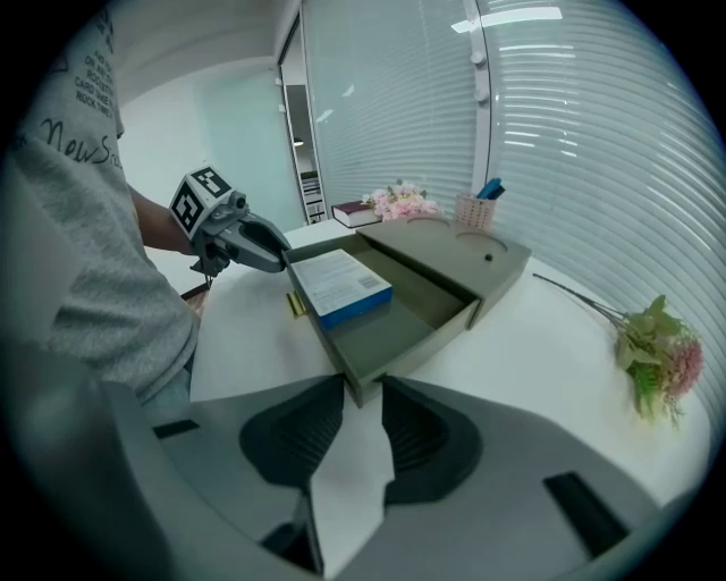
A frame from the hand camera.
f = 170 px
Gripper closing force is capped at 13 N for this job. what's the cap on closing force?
13 N
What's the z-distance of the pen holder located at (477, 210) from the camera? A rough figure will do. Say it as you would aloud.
twenty-nine centimetres
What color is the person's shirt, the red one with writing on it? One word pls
Gray
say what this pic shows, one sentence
A wrist or hand-held gripper view of a white table with an open drawer-style box holding a blue and white boxed or book-like item, while a person works a second gripper at the box's far side.
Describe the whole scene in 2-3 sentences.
Two grippers are at an open olive-gray box on a white table, one in the foreground and one held by a person on the left. A blue and white item lies in the box, with pink flowers, a dark book and a pen holder behind it and another flower stem to the right. Glass partitions and a ribbed, blind-like surface form the background.
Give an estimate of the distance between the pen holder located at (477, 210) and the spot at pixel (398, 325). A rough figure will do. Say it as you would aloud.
thirty centimetres
